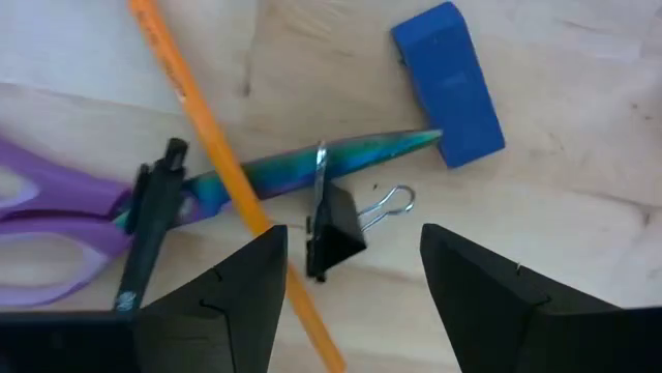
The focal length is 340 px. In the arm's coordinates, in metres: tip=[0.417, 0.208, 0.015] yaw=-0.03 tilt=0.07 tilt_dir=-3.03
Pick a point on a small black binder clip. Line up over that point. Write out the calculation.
Small black binder clip: pixel (333, 233)
Where the gripper would land: (360, 215)
Gap right in the picture ~ -0.009 m
Gap up in the picture ~ 0.009 m (as if seen from straight overhead; perspective puts the point's pixel below the landing spot)
Picture right, in the arm's axes = (cos(yaw), sin(yaw)) = (cos(-0.03), sin(-0.03)) = (1.000, -0.030)
Picture up, in the arm's axes = (-sin(yaw), cos(yaw)) = (0.030, 1.000)
Move = gap right * picture right + gap up * picture up = -0.009 * (1.000, -0.030) + 0.009 * (0.030, 1.000) = (-0.009, 0.009) m
New position = tip + move = (0.417, 0.208) + (-0.009, 0.009) = (0.408, 0.217) m
Length of the move = sqrt((-0.009)**2 + 0.009**2) = 0.013 m
Lined up to begin with (within 0.02 m)? 0.013 < 0.02, so yes
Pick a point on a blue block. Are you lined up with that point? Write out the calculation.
Blue block: pixel (449, 84)
Where the gripper would land: (360, 215)
Gap right in the picture ~ 0.026 m
Gap up in the picture ~ 0.049 m
Picture right, in the arm's axes = (cos(yaw), sin(yaw)) = (cos(-0.03), sin(-0.03)) = (1.000, -0.030)
Picture up, in the arm's axes = (-sin(yaw), cos(yaw)) = (0.030, 1.000)
Move = gap right * picture right + gap up * picture up = 0.026 * (1.000, -0.030) + 0.049 * (0.030, 1.000) = (0.027, 0.048) m
New position = tip + move = (0.417, 0.208) + (0.027, 0.048) = (0.444, 0.256) m
Length of the move = sqrt(0.027**2 + 0.048**2) = 0.055 m
Lined up (within 0.02 m)? 0.055 >= 0.02, so no
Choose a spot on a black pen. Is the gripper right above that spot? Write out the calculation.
Black pen: pixel (150, 228)
Where the gripper would land: (360, 215)
Gap right in the picture ~ -0.072 m
Gap up in the picture ~ 0.002 m
Picture right, in the arm's axes = (cos(yaw), sin(yaw)) = (cos(-0.03), sin(-0.03)) = (1.000, -0.030)
Picture up, in the arm's axes = (-sin(yaw), cos(yaw)) = (0.030, 1.000)
Move = gap right * picture right + gap up * picture up = -0.072 * (1.000, -0.030) + 0.002 * (0.030, 1.000) = (-0.072, 0.004) m
New position = tip + move = (0.417, 0.208) + (-0.072, 0.004) = (0.345, 0.212) m
Length of the move = sqrt((-0.072)**2 + 0.004**2) = 0.072 m
Lined up (within 0.02 m)? 0.072 >= 0.02, so no
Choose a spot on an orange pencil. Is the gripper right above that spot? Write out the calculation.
Orange pencil: pixel (223, 177)
Where the gripper would land: (360, 215)
Gap right in the picture ~ -0.046 m
Gap up in the picture ~ 0.020 m
Picture right, in the arm's axes = (cos(yaw), sin(yaw)) = (cos(-0.03), sin(-0.03)) = (1.000, -0.030)
Picture up, in the arm's axes = (-sin(yaw), cos(yaw)) = (0.030, 1.000)
Move = gap right * picture right + gap up * picture up = -0.046 * (1.000, -0.030) + 0.020 * (0.030, 1.000) = (-0.045, 0.021) m
New position = tip + move = (0.417, 0.208) + (-0.045, 0.021) = (0.372, 0.229) m
Length of the move = sqrt((-0.045)**2 + 0.021**2) = 0.050 m
Lined up (within 0.02 m)? 0.050 >= 0.02, so no
